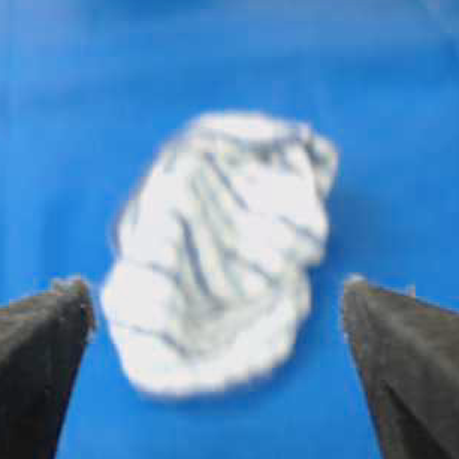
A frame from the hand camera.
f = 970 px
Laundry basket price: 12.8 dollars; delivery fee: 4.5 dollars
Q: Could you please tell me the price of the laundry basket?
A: 12.8 dollars
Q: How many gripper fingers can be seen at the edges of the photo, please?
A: Two gripper fingers are visible.
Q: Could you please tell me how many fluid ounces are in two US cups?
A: 16 US fluid ounces
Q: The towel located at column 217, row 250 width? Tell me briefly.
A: Around 95 mm across.
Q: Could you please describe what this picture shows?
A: A crumpled piece of cloth lies on a blue surface between two dark gripper fingers.
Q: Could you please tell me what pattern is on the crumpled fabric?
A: It has dark lines or stripes on a white background.
